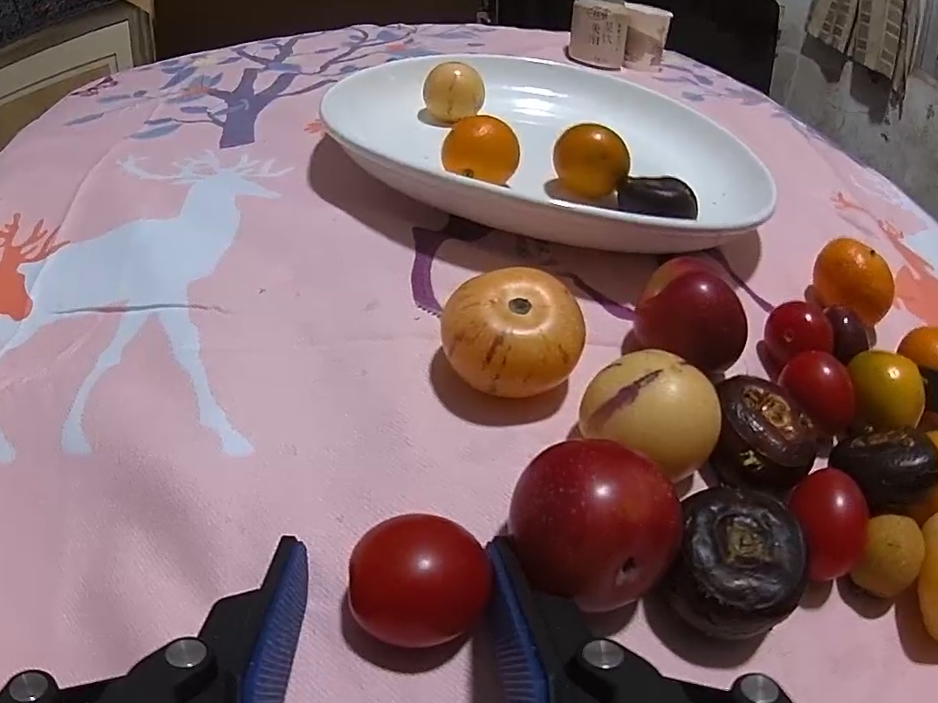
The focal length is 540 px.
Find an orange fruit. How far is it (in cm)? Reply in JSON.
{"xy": [480, 148], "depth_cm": 21.1}
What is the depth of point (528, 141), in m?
0.285
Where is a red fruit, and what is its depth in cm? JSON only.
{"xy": [417, 573], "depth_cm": 10.0}
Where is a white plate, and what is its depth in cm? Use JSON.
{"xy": [373, 112], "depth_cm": 28.3}
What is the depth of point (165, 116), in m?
0.358
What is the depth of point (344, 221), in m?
0.224
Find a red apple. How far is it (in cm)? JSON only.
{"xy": [597, 515], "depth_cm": 9.9}
